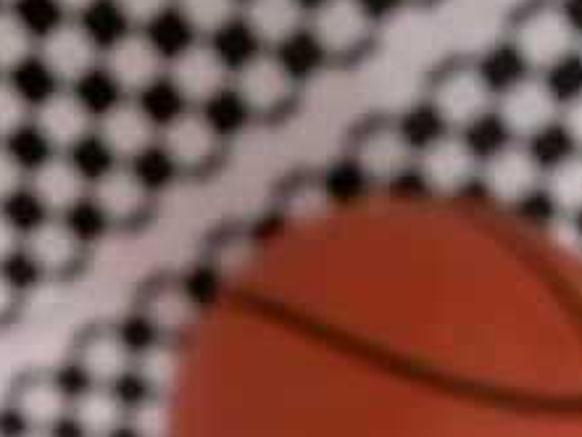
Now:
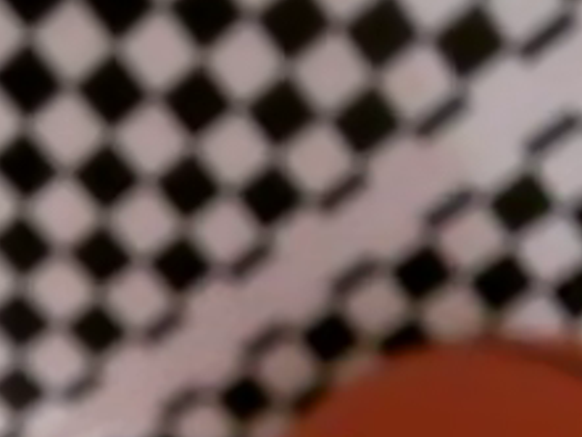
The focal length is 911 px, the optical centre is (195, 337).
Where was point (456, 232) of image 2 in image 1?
[372, 147]
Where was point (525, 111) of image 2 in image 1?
[423, 50]
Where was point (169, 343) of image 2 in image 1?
[144, 234]
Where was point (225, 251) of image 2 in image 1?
[190, 156]
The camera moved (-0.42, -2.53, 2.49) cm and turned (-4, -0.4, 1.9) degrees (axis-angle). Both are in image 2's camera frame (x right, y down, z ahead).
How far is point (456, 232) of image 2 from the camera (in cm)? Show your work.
Match in image 1: (372, 147)
Lens distortion: small
Without the rotation = (372, 147) rotated by (4, 0.4, -1.9) degrees = (374, 73)
Shift in y = 73 - 232 = -159 px
Pixels from centre = 73 - 337 = -264 px
Depth = (focal length · move down - pixels from centre · move ahead) / shift = (911 · (-2.53) - (-264) · 2.49) / (-159) = (-2304.83 - (-657.36)) / (-159) = -1647.47 / (-159) = 10.4 cm
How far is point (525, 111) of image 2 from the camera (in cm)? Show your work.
Match in image 1: (423, 50)
Lens distortion: small
Without the rotation = (423, 50) rotated by (4, 0.4, -1.9) degrees = (425, -30)
Shift in y = -30 - 111 = -141 px
Pixels from centre = -30 - 337 = -367 px
Depth = (focal length · move down - pixels from centre · move ahead) / shift = (911 · (-2.53) - (-367) · 2.49) / (-141) = (-2304.83 - (-913.83)) / (-141) = -1391 / (-141) = 9.9 cm
